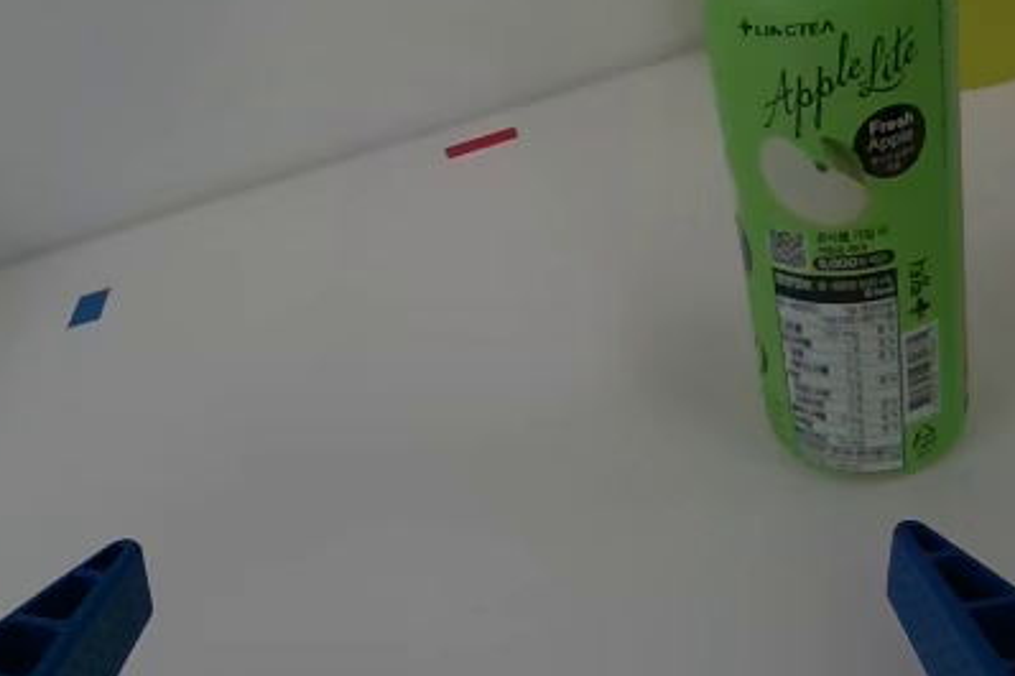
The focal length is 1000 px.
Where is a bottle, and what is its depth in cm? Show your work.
Pixel: (830, 29)
Endpoints: (720, 112), (956, 94)
Size in pixels = sqrt((956 - 720)^2 + (112 - 94)^2) = 237 px
Real size ≈ 5.9 cm
Distance from the camera = focal length * real size / size in pixels = 1000 * 5.9 / 237 = 24.9 cm
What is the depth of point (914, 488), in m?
0.31
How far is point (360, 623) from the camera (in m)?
0.32
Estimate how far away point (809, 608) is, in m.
0.28
